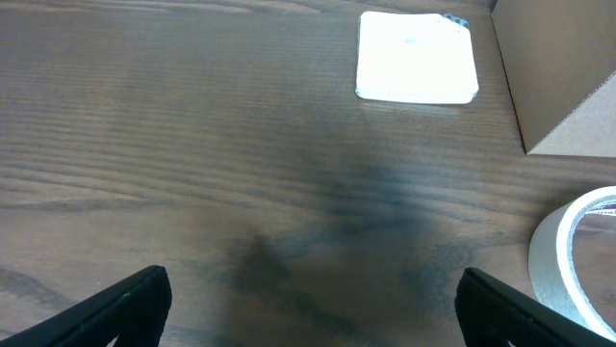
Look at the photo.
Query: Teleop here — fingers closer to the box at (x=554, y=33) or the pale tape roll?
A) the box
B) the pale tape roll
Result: B) the pale tape roll
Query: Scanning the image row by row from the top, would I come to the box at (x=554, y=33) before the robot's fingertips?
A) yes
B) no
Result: A) yes
